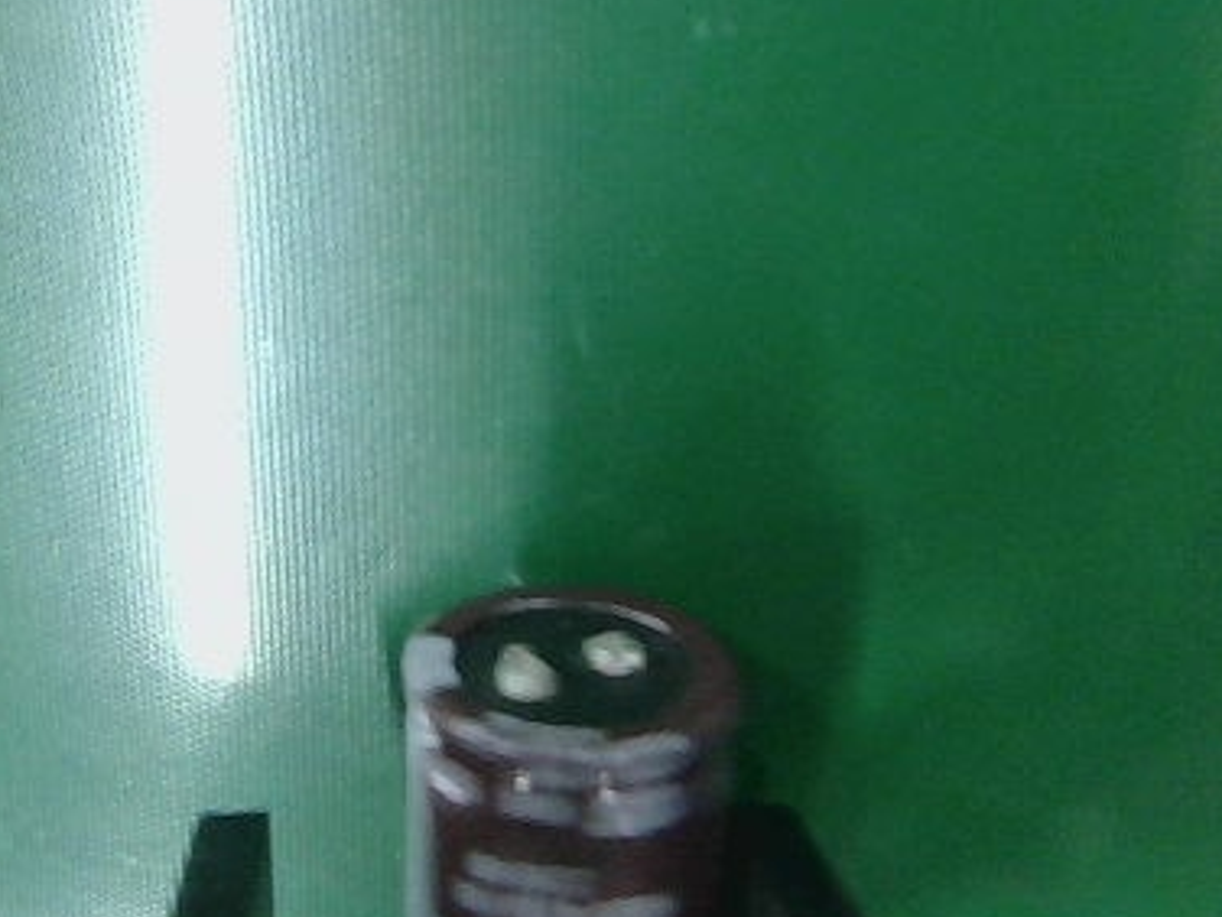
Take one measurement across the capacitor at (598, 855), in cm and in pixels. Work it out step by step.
Physical size ≈ 2.8 cm
Edges: (411, 855), (716, 855)
Size in the image = 716 - 411 = 305 px
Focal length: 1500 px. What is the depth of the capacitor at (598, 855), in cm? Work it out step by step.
Distance = focal length × physical size / size in the image = 1500 × 2.8 / 305 = 13.8 cm
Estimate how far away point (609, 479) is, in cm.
15.0
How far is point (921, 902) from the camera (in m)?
0.15
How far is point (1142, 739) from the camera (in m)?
0.14
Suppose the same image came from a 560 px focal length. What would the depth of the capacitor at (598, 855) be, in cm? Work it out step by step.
Distance = focal length × physical size / size in the image = 560 × 2.8 / 305 = 5.1 cm
